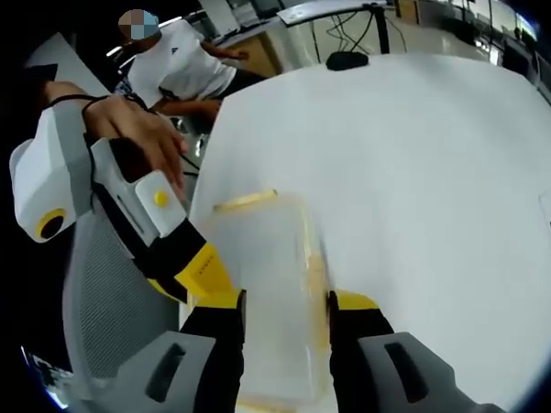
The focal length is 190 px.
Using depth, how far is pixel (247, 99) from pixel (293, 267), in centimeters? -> approx. 38.9 centimetres
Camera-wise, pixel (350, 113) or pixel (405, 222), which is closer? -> pixel (405, 222)
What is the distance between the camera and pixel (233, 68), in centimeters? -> approx. 85.4 centimetres
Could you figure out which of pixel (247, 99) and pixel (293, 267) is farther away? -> pixel (247, 99)
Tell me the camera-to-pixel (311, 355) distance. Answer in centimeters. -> approx. 14.6 centimetres
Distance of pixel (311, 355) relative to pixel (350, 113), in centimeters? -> approx. 32.4 centimetres
